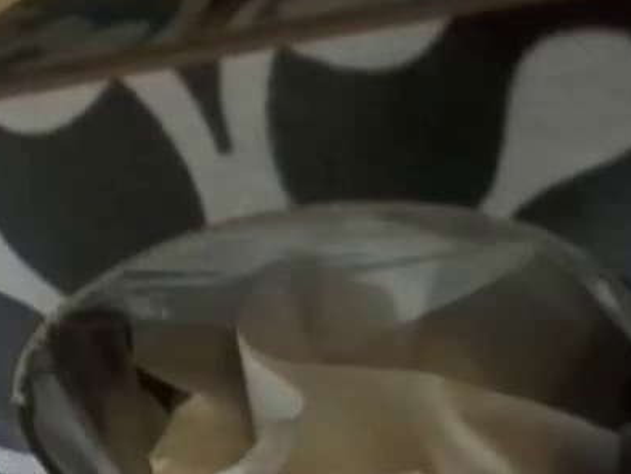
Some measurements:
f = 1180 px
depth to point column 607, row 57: 128 millimeters
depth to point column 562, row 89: 131 millimeters
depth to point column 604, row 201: 137 millimeters
